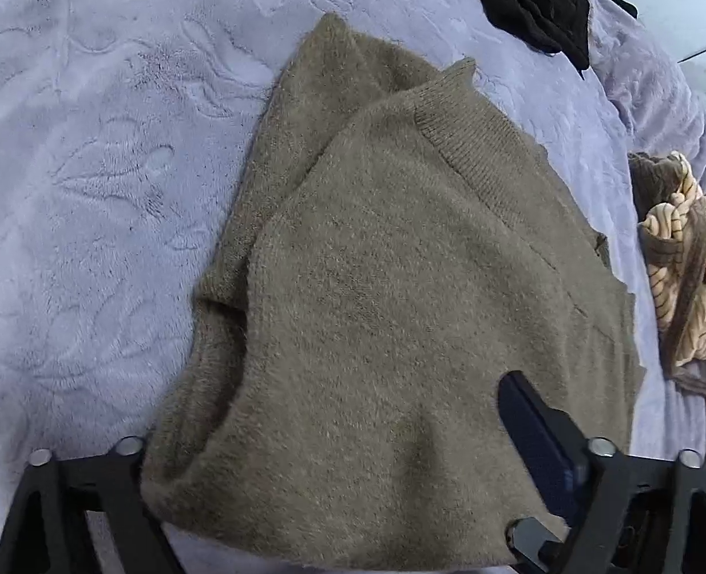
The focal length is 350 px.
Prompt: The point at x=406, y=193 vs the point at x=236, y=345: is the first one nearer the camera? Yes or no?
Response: no

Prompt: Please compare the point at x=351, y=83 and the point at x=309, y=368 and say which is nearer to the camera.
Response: point at x=309, y=368

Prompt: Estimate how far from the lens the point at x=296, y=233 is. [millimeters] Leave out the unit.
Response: 132

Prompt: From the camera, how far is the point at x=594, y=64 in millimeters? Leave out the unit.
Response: 512

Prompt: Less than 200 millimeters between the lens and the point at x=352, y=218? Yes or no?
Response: yes

